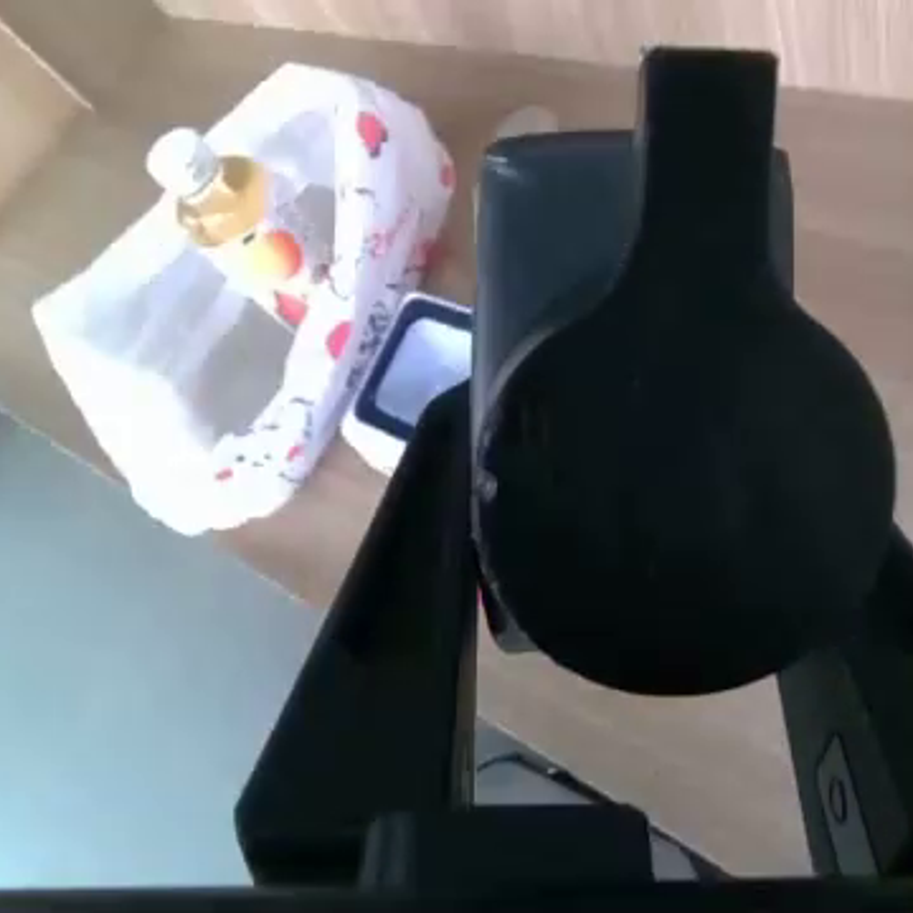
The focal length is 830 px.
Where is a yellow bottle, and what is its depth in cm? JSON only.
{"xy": [219, 186], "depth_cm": 51.8}
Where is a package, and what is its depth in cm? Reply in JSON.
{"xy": [214, 391], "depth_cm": 65.3}
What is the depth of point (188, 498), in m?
0.538
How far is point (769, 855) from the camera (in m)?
0.391
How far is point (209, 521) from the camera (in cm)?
55.9
